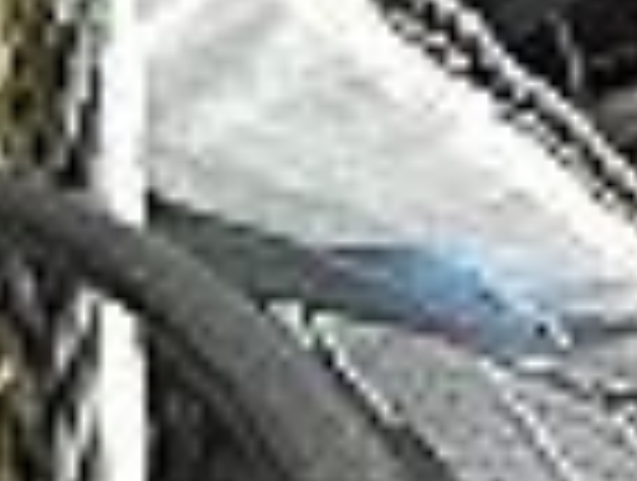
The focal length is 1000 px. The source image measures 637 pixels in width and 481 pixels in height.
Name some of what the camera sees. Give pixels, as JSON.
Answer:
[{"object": "dark curved handle", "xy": [150, 318]}]

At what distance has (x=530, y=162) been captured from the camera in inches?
11.78

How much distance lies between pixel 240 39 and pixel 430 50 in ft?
0.168

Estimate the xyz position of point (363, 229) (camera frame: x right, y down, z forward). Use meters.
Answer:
(0.013, -0.004, 0.320)

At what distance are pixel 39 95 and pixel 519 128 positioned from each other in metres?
0.177

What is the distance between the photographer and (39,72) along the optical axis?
0.134 metres

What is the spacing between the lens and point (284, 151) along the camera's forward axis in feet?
0.879

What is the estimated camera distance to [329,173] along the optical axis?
0.282 m

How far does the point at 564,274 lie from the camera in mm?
373

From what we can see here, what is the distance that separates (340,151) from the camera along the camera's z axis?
0.891 feet

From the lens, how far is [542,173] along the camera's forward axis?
30.6 cm

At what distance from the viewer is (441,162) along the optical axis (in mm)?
285

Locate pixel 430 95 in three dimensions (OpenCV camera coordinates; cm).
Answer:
(2.6, -3.6, 25.3)
